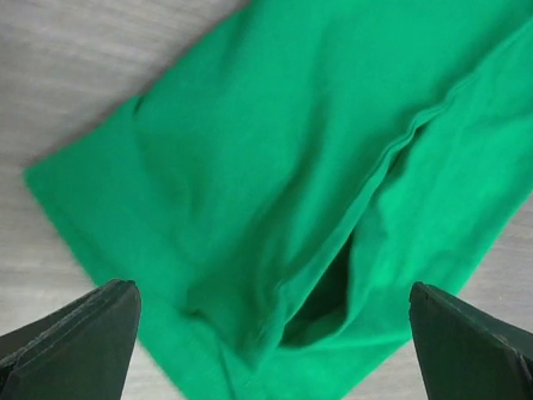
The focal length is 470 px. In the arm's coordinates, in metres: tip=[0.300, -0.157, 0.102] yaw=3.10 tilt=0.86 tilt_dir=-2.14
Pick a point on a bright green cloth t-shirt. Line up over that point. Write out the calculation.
Bright green cloth t-shirt: pixel (337, 153)
Going straight down, the gripper lands at: (185, 249)
Offset right in the image ≈ 0.083 m
Offset up in the image ≈ 0.043 m
Image right, in the arm's axes = (cos(yaw), sin(yaw)) = (cos(3.10), sin(3.10)) = (-0.999, 0.042)
Image up, in the arm's axes = (-sin(yaw), cos(yaw)) = (-0.042, -0.999)
Move = offset right × image right + offset up × image up = 0.083 × (-0.999, 0.042) + 0.043 × (-0.042, -0.999) = (-0.085, -0.039) m
Target = tip + move = (0.300, -0.157) + (-0.085, -0.039) = (0.215, -0.196) m
Length of the move = √((-0.085)² + (-0.039)²) = 0.094 m
Lined up already (within 0.02 m)? 0.094 ≥ 0.02, so no
